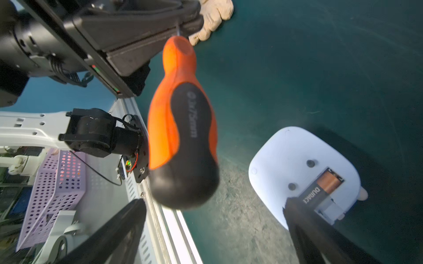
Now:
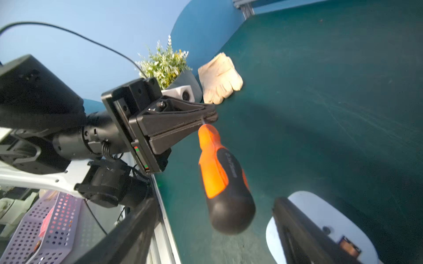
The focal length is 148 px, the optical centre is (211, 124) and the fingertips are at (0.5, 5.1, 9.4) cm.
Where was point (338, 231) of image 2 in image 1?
[323, 163]
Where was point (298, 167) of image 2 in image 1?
[290, 102]
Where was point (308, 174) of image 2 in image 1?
[301, 108]
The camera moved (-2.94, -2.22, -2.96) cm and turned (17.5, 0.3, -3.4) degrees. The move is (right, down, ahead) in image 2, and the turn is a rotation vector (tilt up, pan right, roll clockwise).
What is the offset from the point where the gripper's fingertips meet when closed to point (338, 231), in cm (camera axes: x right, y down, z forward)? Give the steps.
Match in image 1: (323, 163)
Lens distortion: small
With the camera's turn undone = (323, 163) rotated by (-17.5, -0.3, 3.4) degrees = (334, 225)
Shift in y = 225 − 231 = -6 px, too small to triangulate
Depth by eye ≈ 16.1 cm
Right of the camera ≈ 13.7 cm
Down from the camera ≈ 10.9 cm
Offset = (right, down, depth) − fingertips = (13.7, 10.9, 16.1) − (0.5, 5.1, 9.4) = (13.2, 5.8, 6.7) cm
Between the fingers? no
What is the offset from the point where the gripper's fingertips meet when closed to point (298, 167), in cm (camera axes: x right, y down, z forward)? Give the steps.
Match in image 1: (290, 102)
Lens distortion: small, but non-square pixels can throw off triangulation
Depth by eye ≈ 24.7 cm
Right of the camera ≈ 14.4 cm
Down from the camera ≈ 6.8 cm
Offset = (right, down, depth) − fingertips = (14.4, 6.8, 24.7) − (0.5, 5.1, 9.4) = (13.9, 1.7, 15.3) cm
Between the fingers? no
